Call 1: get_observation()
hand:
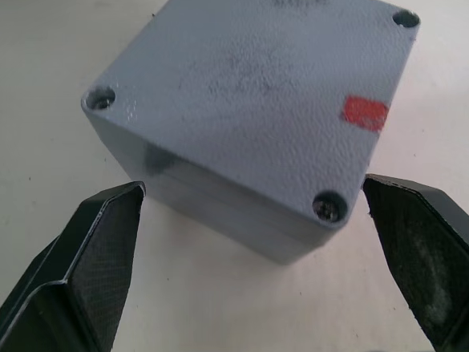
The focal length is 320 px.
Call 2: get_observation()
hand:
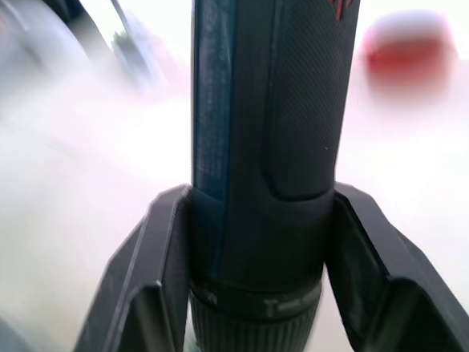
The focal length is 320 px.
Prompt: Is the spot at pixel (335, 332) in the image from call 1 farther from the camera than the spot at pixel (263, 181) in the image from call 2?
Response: yes

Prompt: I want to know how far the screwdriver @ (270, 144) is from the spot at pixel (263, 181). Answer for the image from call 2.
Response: 0.008 meters

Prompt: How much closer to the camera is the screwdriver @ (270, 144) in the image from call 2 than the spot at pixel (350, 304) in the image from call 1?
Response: 0.056 meters

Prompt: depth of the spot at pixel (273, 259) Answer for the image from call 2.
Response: 0.072 meters

